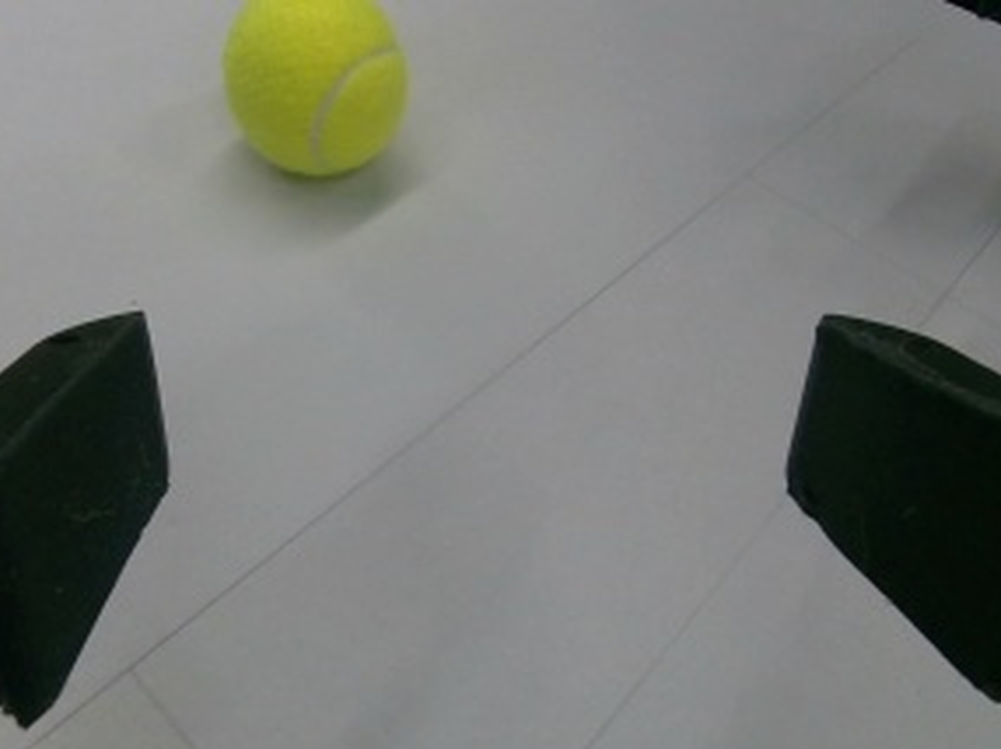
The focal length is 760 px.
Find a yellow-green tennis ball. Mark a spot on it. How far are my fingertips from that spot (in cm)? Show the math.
Where the fingertips would meet: at (464, 387), depth ≈ 10.8 cm
Yellow-green tennis ball: at (313, 61), depth ≈ 24.7 cm
Forward = object depth - fingertip depth = 24.7 - 10.8 = 13.9 cm
Right of the fingertips ≈ -4.3 cm
Down from the fingertips ≈ -11.3 cm
Straight-line distance = √(forward² + right² + down²) = √(13.9² + (-4.3)² + (-11.3)²) = 18.4 cm
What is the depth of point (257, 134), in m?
0.266
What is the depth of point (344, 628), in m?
0.197
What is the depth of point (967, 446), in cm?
7.2
